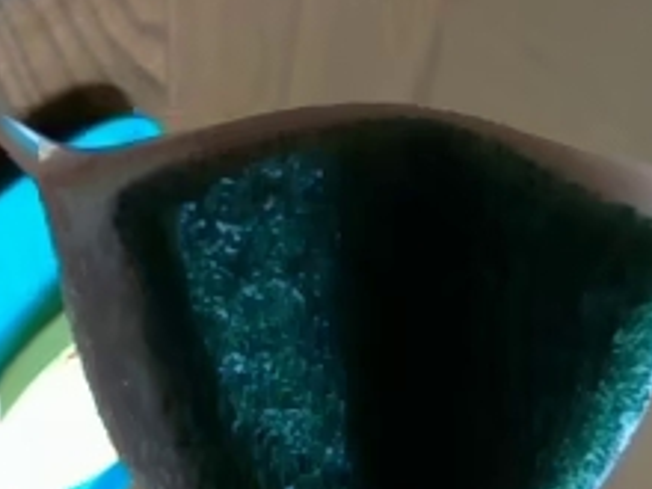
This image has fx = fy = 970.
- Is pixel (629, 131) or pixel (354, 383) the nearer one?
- pixel (354, 383)
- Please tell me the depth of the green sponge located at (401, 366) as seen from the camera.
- approximately 7.8 centimeters
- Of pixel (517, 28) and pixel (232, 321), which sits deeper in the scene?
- pixel (517, 28)
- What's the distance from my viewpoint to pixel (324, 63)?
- approximately 52.6 centimeters
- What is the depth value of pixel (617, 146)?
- approximately 59.2 centimeters
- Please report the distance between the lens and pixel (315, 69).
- approximately 52.5 centimeters
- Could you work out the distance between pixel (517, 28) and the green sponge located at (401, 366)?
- approximately 55.0 centimeters
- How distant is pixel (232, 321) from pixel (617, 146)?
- approximately 55.3 centimeters
